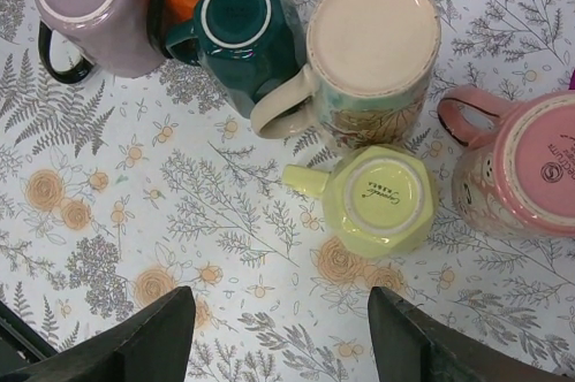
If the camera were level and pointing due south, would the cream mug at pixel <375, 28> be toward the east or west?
west
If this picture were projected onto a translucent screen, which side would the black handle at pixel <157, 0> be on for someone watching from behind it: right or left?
right
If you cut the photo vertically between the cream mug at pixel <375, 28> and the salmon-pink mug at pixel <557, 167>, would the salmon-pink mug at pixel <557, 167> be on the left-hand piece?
no
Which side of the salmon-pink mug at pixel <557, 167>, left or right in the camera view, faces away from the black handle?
right
